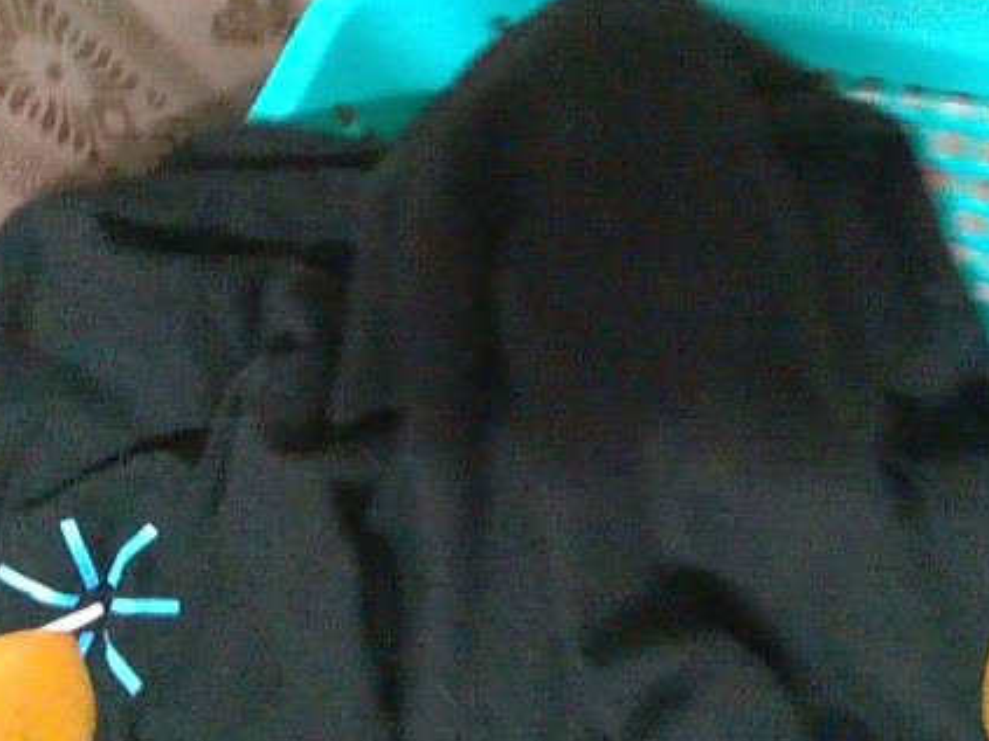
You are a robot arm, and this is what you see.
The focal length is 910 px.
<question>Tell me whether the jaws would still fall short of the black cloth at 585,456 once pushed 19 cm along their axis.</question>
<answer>no</answer>
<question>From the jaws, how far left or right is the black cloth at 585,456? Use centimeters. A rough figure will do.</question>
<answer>1 cm right</answer>
